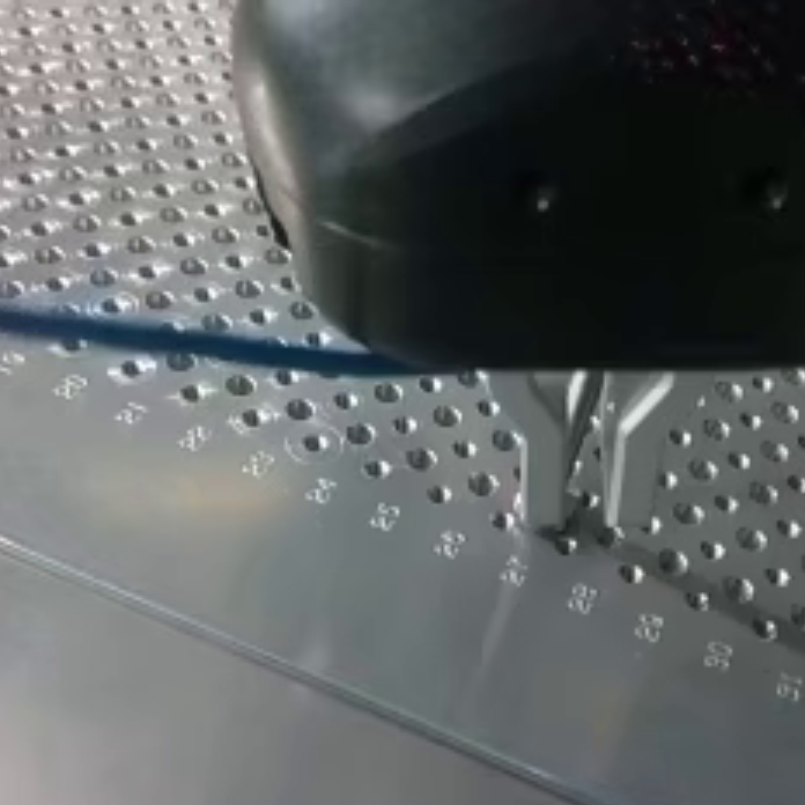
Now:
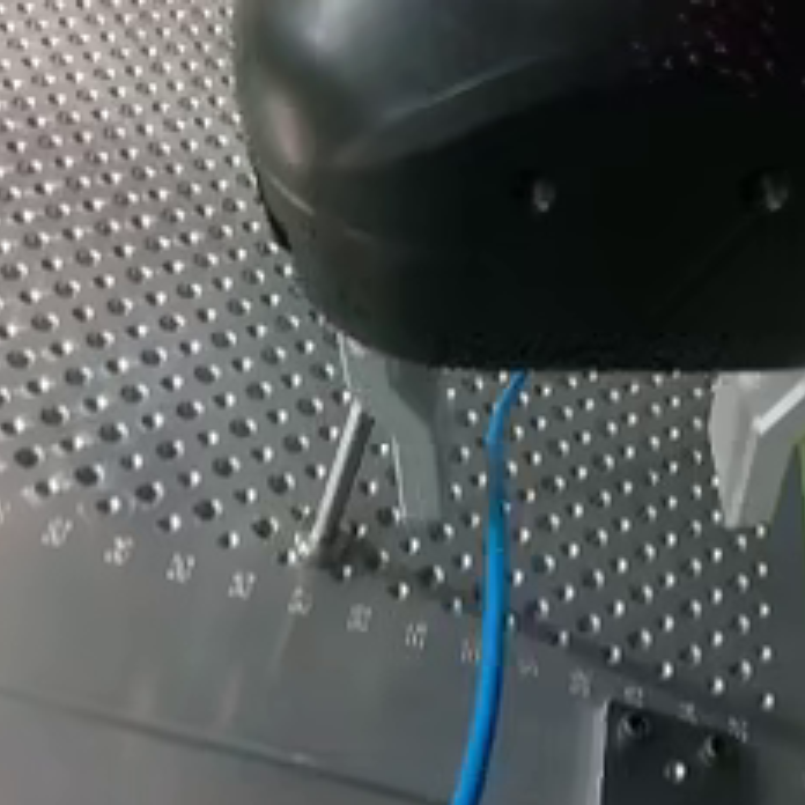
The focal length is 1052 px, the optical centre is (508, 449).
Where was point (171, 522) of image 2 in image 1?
[380, 467]
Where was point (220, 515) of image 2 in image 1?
[434, 466]
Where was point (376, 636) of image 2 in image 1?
[601, 622]
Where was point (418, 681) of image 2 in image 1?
[649, 682]
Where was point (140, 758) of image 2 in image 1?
[312, 721]
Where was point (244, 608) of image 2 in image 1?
[451, 570]
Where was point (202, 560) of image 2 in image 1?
[408, 512]
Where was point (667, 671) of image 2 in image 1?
out of view
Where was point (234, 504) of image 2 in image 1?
[451, 456]
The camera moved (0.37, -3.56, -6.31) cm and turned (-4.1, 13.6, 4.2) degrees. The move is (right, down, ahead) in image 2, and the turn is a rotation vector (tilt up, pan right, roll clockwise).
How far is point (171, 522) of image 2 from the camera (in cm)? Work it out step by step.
In image 1: (380, 467)
Lens distortion: small
Corrected for the turn = (380, 467) rotated by (4.1, -13.6, -4.2) degrees = (113, 410)
Shift in y = 410 - 522 = -112 px
Pixels from centre = 410 - 449 = -39 px
Depth = (focal length * move down - pixels from centre * move ahead) / shift = (1052 * (-3.56) - (-39) * (-6.31)) / (-112) = (-3745.12 - 246.09) / (-112) = -3991.21 / (-112) = 35.6 cm
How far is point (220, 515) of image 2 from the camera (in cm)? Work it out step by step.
In image 1: (434, 466)
Lens distortion: small
Corrected for the turn = (434, 466) rotated by (4.1, -13.6, -4.2) degrees = (172, 405)
Shift in y = 405 - 515 = -110 px
Pixels from centre = 405 - 449 = -44 px
Depth = (focal length * move down - pixels from centre * move ahead) / shift = (1052 * (-3.56) - (-44) * (-6.31)) / (-110) = (-3745.12 - 277.64) / (-110) = -4022.76 / (-110) = 36.6 cm
